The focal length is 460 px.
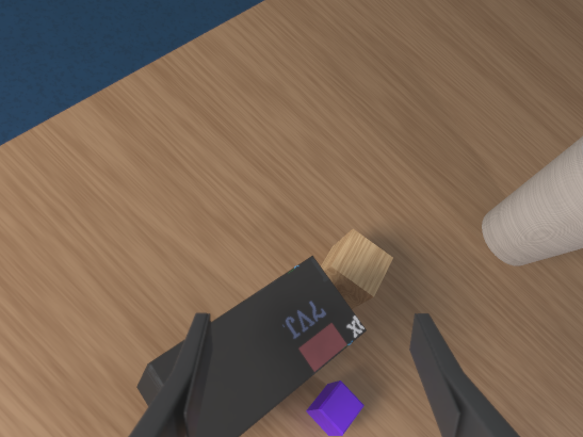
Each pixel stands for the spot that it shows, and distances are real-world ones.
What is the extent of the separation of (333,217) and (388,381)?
0.113 m

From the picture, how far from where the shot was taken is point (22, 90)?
120.6cm

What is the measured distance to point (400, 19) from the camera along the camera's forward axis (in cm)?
45.1

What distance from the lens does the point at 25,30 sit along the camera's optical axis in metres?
1.283

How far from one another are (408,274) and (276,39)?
0.713 feet

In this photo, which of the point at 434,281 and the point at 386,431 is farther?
the point at 434,281

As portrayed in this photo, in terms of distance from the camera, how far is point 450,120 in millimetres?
414

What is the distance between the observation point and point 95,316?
249 mm

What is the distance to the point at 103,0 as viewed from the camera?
1420 mm

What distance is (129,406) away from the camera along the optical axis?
0.237 meters

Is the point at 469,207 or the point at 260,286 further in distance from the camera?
the point at 469,207

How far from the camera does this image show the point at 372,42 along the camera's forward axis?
0.423m

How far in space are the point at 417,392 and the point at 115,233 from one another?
0.210m

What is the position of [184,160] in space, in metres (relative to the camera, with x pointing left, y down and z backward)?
(0.071, -0.039, -0.307)

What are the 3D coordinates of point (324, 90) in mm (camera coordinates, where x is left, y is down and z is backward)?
(-27, -105, -378)

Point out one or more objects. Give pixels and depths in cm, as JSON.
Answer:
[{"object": "cup", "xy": [562, 204], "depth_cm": 29.8}, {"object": "block", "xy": [335, 408], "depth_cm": 25.2}, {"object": "cube", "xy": [356, 268], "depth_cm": 28.0}, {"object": "box", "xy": [262, 354], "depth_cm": 18.4}]

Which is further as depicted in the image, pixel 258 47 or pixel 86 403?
pixel 258 47

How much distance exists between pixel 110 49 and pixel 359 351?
134.0cm
